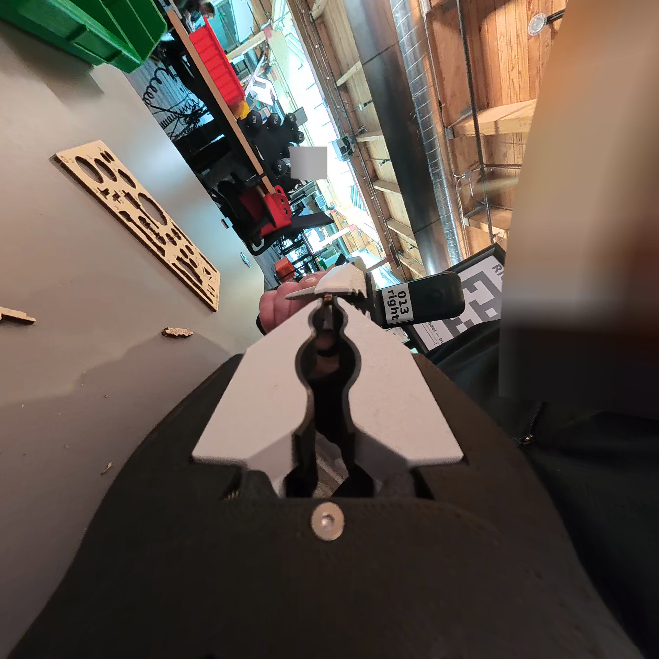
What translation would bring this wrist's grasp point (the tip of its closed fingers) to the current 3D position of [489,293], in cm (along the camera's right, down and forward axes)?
(38.9, -7.2, 51.9)

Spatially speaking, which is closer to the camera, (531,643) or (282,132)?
(531,643)

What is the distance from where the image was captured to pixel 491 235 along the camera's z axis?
3.58m

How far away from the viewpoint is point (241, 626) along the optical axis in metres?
0.04

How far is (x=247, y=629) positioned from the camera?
0.04 meters

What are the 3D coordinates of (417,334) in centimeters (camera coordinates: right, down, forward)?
(21.9, 1.3, 68.8)

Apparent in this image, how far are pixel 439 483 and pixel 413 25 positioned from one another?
13.698 ft

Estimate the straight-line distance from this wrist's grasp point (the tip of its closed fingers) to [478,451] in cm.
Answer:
10.4

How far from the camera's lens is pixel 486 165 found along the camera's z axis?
11.924 ft

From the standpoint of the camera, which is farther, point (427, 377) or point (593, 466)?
point (593, 466)

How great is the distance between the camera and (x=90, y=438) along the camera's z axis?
0.412 ft

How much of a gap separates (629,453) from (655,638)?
0.09 metres

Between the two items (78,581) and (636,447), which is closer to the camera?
(78,581)

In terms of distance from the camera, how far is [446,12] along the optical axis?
9.753ft

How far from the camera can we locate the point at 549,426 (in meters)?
0.23

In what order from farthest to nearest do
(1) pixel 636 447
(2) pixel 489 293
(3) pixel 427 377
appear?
(2) pixel 489 293, (1) pixel 636 447, (3) pixel 427 377

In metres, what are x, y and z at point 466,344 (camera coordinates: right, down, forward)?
(0.182, 0.020, 0.368)

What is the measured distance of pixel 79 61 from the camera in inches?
12.19

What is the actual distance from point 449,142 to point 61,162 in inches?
183.91

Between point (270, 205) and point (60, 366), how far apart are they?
6.500 feet

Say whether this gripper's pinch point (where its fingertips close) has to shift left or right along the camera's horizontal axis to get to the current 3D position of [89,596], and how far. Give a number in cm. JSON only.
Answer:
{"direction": "left", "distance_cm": 3.9}

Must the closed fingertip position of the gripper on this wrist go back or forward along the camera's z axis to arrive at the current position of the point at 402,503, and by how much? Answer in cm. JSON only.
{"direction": "back", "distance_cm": 10.0}

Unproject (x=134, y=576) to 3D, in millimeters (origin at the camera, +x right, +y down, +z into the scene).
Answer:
(-30, 38, 43)

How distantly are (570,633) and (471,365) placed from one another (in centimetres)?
31.1

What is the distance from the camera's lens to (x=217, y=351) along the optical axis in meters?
0.27

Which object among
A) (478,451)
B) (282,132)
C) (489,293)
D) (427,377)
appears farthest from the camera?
(282,132)

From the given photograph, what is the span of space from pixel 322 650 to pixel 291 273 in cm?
499.7
